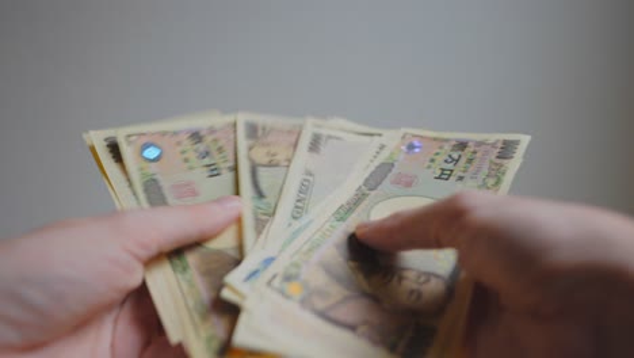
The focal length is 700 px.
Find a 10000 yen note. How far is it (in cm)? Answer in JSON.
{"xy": [128, 202], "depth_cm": 41.9}
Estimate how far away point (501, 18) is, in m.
0.608
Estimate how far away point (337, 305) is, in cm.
35.3
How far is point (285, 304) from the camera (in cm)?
35.0
